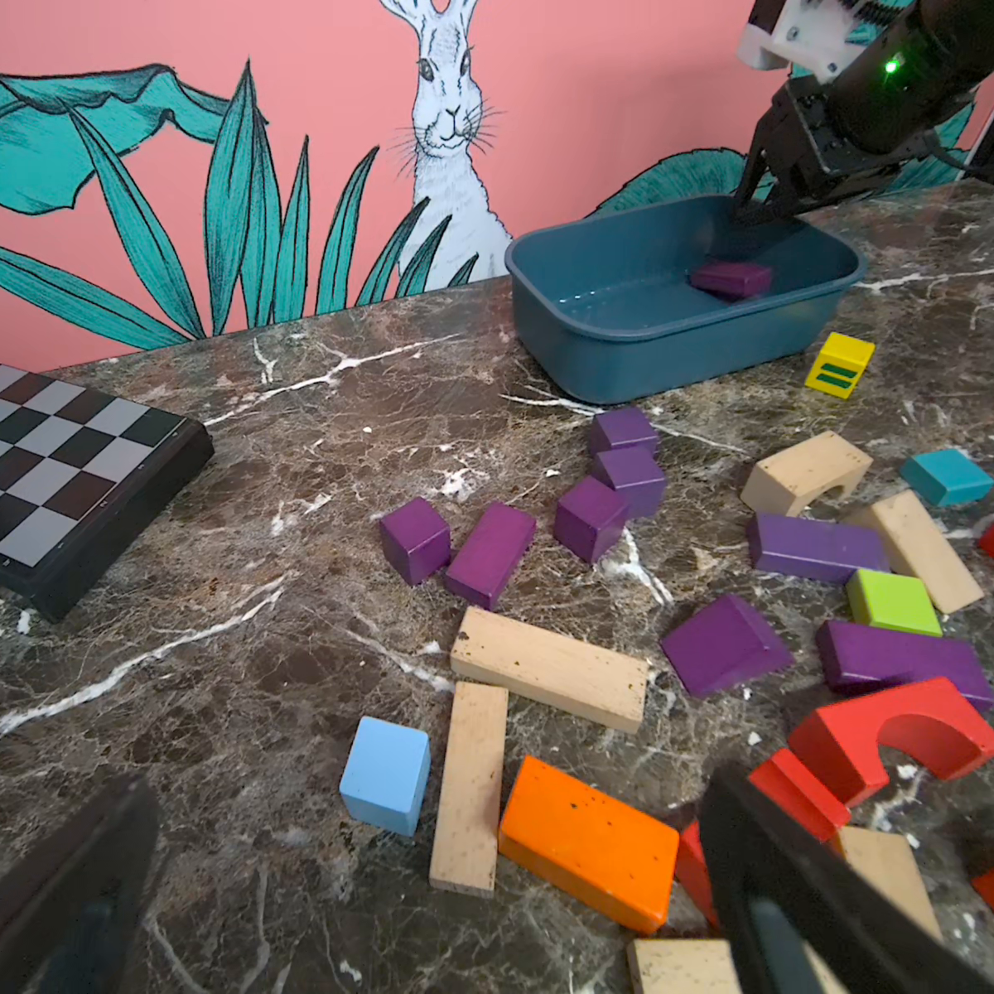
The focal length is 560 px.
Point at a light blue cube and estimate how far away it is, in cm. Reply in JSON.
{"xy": [381, 784], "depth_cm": 21.6}
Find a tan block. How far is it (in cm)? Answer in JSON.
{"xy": [822, 464], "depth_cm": 31.8}
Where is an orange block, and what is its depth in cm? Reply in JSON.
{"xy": [591, 843], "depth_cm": 20.0}
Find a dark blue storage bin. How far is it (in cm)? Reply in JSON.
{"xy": [601, 340], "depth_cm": 36.0}
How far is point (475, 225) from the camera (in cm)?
56.0
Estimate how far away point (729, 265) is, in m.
0.497
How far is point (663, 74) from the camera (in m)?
0.524
